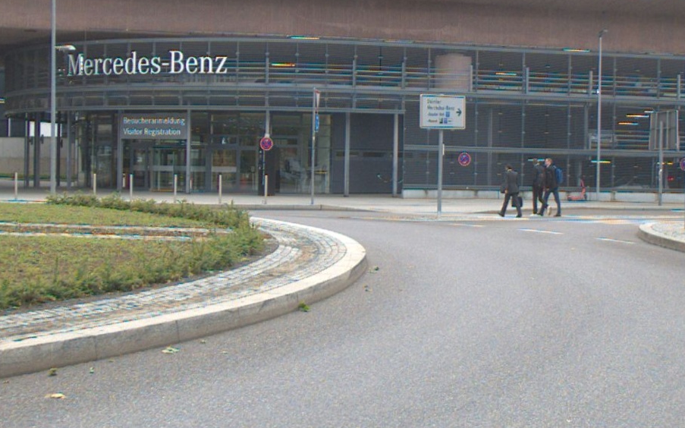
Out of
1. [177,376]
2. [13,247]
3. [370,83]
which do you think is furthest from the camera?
[370,83]

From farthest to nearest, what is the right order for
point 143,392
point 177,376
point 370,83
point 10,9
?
point 370,83 → point 10,9 → point 177,376 → point 143,392

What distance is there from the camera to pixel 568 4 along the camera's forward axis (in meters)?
66.6

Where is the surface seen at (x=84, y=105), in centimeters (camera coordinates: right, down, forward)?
(-1291, -514, 6113)

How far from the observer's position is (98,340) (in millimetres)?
8850

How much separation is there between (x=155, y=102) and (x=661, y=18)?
95.8 ft

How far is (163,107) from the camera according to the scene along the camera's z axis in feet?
194

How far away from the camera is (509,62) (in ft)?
241

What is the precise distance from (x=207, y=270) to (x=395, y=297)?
211cm

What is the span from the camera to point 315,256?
57.0 feet

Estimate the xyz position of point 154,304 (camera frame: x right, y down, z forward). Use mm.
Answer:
(-1737, 795, 11310)

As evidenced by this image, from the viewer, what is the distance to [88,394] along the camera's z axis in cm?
785

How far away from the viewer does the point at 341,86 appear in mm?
58781

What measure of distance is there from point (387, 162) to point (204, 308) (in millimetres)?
53000

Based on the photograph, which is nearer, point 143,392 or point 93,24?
point 143,392

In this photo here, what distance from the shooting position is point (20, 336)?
9.34 m

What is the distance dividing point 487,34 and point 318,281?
54657mm

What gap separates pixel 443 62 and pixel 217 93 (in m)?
13.8

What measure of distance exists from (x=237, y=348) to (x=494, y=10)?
58302mm

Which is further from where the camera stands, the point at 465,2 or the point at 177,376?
the point at 465,2

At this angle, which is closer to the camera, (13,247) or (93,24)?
(13,247)

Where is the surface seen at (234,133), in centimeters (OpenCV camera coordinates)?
(-687, -487, 7780)

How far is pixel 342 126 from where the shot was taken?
6297 centimetres
